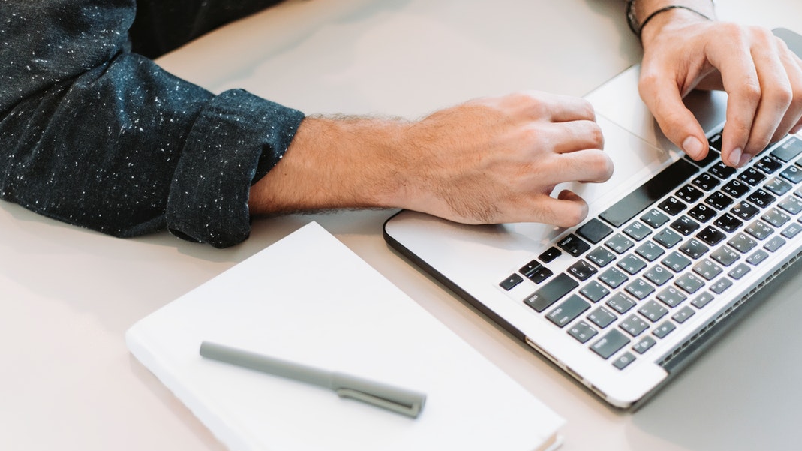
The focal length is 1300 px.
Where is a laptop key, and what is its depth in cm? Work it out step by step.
Position in the image: (648, 193)
Edge pixels: (605, 220), (691, 163)
Size in the image = sqrt((691 - 605)^2 + (220 - 163)^2) = 103 px
Physical size ≈ 7.2 cm
Distance = focal length * physical size / size in the image = 1300 * 7.2 / 103 = 90.9 cm
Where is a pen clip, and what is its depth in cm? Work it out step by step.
Position in the image: (383, 401)
Edge pixels: (336, 390), (420, 410)
Size in the image = sqrt((420 - 336)^2 + (410 - 390)^2) = 86 px
Physical size ≈ 5.1 cm
Distance = focal length * physical size / size in the image = 1300 * 5.1 / 86 = 77.1 cm
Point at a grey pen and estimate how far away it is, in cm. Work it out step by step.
Position in the image: (322, 378)
Edge pixels: (200, 346), (422, 405)
Size in the image = sqrt((422 - 200)^2 + (405 - 346)^2) = 230 px
Physical size ≈ 13.6 cm
Distance = focal length * physical size / size in the image = 1300 * 13.6 / 230 = 76.9 cm
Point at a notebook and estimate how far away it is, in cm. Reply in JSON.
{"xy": [334, 434], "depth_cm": 75.5}
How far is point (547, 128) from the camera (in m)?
0.903
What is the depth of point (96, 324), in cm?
85.2
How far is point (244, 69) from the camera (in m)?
1.033
